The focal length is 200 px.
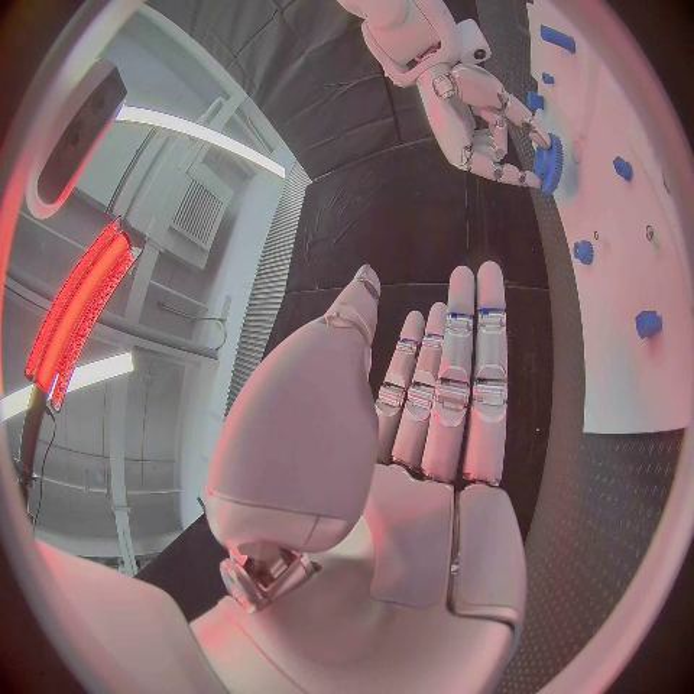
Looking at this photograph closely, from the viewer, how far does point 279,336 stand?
43.61 inches

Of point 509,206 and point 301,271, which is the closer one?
point 509,206

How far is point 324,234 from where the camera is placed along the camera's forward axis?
1.059 m

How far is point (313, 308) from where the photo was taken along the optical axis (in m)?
1.020

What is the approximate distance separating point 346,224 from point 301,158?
0.642m

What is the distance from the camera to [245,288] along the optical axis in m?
1.549

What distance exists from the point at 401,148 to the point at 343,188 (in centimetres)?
41.5

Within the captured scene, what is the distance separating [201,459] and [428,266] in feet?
7.213

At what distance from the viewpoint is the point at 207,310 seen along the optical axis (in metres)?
1.799

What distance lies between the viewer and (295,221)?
1271 millimetres

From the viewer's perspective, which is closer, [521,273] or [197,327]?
[521,273]

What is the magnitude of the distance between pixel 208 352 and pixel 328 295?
149.4cm

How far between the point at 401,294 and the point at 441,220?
33.2 centimetres

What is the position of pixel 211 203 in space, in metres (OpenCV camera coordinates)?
(-1.605, -1.357, 1.696)

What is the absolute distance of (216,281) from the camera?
1807mm

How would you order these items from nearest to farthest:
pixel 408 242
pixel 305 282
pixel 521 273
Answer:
pixel 521 273 → pixel 408 242 → pixel 305 282

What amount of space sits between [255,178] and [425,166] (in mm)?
2185

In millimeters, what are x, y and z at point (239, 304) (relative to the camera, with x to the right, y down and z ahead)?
(-978, -316, 1551)

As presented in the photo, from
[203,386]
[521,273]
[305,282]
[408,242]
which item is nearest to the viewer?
[521,273]

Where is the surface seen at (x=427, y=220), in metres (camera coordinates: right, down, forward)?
(0.347, -0.463, 0.769)

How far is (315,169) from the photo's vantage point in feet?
3.909

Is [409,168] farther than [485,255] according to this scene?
Yes

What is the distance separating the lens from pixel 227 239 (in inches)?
73.53
